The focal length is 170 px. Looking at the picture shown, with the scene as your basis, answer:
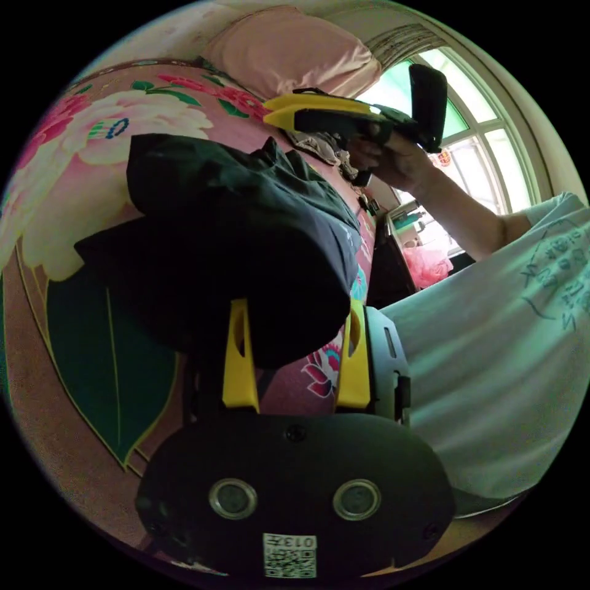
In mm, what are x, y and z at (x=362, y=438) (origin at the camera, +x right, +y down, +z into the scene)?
(21, 44, 42)

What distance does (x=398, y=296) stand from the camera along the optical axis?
110.0 centimetres

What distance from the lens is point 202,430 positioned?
4.3 centimetres

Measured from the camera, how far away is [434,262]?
949 millimetres

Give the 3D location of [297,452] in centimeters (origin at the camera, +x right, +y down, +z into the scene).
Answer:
(0.0, 4.6, 4.0)

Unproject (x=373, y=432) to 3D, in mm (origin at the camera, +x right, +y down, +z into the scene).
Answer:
(25, 44, 44)

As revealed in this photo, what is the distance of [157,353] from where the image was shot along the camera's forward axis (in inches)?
5.21

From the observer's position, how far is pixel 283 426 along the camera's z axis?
4.7 centimetres

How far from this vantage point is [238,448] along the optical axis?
4.0 centimetres

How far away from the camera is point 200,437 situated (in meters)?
0.041

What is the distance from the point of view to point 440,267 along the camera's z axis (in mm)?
943

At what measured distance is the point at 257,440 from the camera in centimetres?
4.3
